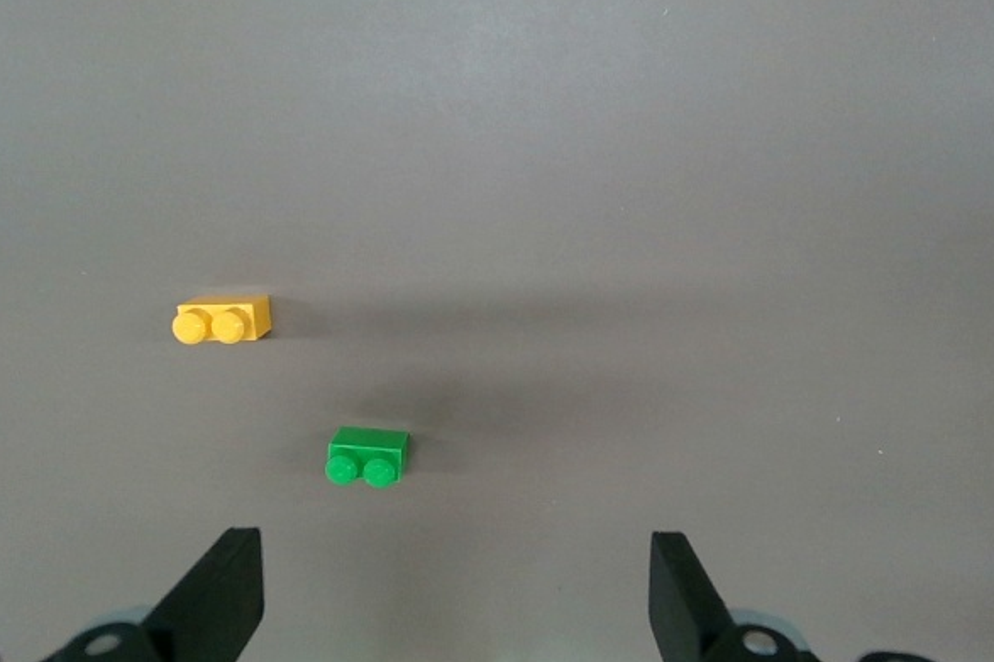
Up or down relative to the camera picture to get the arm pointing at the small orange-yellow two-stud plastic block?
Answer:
Up.
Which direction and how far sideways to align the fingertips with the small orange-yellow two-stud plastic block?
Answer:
208 millimeters to the left.
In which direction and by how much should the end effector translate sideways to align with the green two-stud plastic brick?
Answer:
102 millimeters to the left.
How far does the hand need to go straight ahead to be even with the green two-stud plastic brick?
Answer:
383 millimeters.
